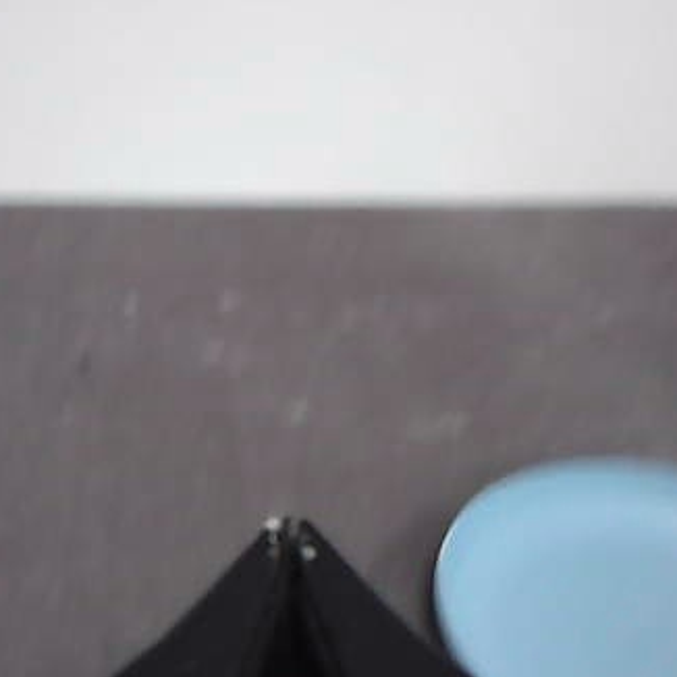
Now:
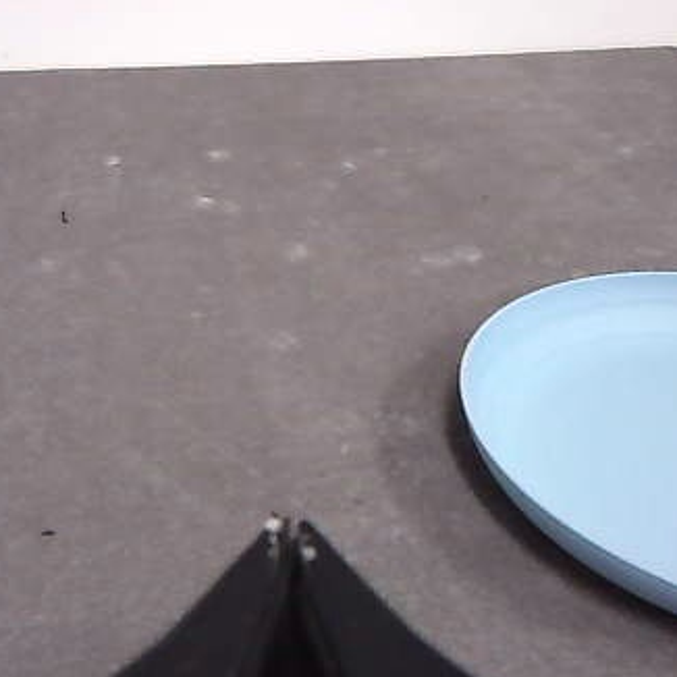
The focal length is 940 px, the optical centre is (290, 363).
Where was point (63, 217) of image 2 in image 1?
[83, 365]
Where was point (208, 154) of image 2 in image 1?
[220, 302]
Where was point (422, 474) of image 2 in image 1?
hidden
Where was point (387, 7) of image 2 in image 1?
[391, 158]
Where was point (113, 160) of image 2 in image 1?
[131, 305]
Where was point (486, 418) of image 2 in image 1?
[462, 599]
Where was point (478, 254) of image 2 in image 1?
[462, 423]
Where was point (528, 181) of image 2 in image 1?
[512, 346]
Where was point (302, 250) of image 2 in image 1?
[301, 410]
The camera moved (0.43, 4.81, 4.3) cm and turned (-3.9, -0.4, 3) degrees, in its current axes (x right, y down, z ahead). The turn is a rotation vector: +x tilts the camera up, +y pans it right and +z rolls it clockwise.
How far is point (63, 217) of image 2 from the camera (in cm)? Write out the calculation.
In image 1: (83, 365)
Lens distortion: small
Corrected for the turn = (83, 365) rotated by (3.9, 0.4, -3) degrees = (88, 312)
Disparity in y = 312 - 217 = 95 px
Pixels from centre = 312 - 363 = -51 px
Depth = (focal length × move down - pixels from centre × move ahead) / disparity = (940 × 4.81 - (-51) × 4.3) / 95 = (4521.4 - (-219.3)) / 95 = 4740.7 / 95 = 49.9 cm
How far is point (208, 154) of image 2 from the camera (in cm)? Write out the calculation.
In image 1: (220, 302)
Lens distortion: small
Corrected for the turn = (220, 302) rotated by (3.9, 0.4, -3) degrees = (221, 241)
Disparity in y = 241 - 154 = 87 px
Pixels from centre = 241 - 363 = -122 px
Depth = (focal length × move down - pixels from centre × move ahead) / disparity = (940 × 4.81 - (-122) × 4.3) / 87 = (4521.4 - (-524.6)) / 87 = 5046 / 87 = 58.0 cm
